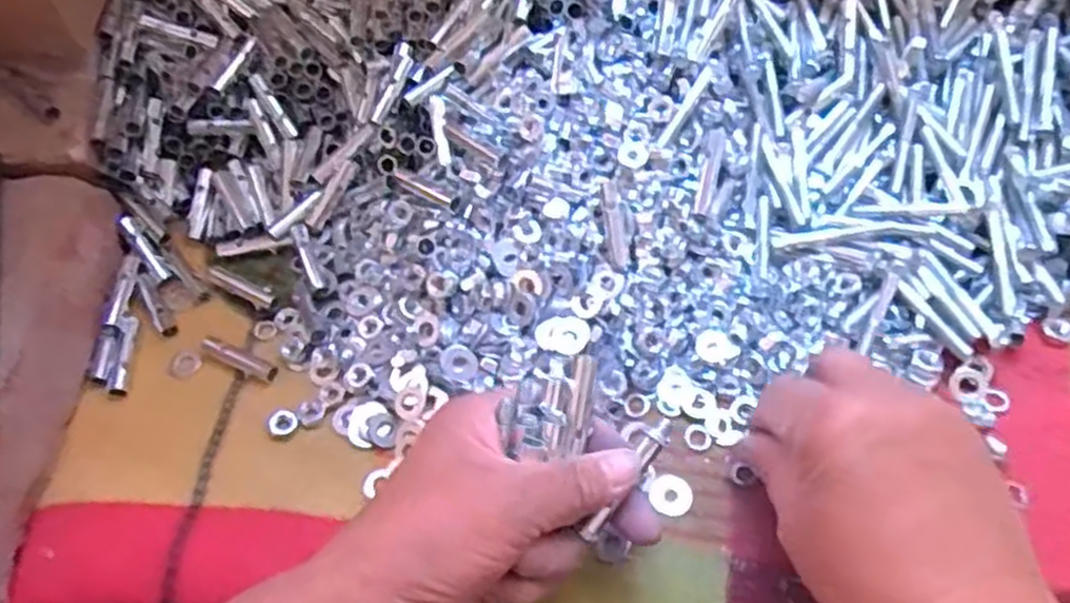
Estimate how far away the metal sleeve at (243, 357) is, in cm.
41.8
